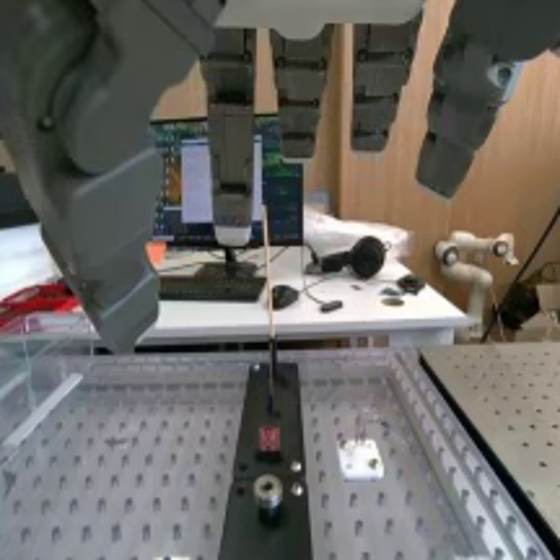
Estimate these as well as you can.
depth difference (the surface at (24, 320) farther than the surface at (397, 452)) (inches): 6.8
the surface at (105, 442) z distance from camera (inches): 15.1
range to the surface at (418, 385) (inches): 18.3
